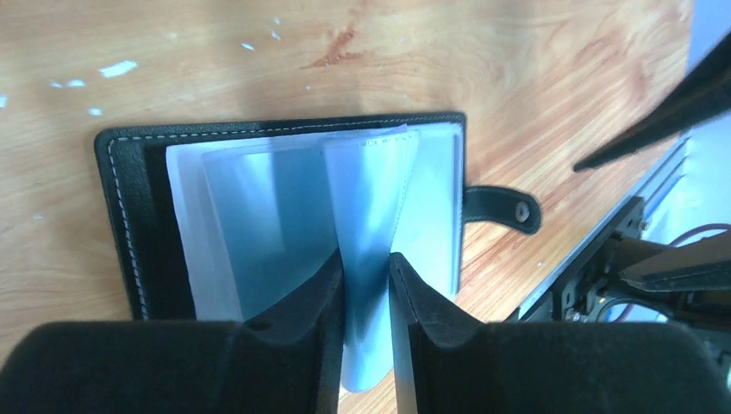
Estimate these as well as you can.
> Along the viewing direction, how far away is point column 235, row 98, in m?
approx. 0.123 m
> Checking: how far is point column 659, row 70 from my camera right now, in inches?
approx. 15.4 in
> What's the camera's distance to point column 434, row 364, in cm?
approx. 5.1 cm
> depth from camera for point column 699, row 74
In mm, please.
approx. 108 mm
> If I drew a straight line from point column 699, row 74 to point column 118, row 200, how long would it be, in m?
approx. 0.172 m
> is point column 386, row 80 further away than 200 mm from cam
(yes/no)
no
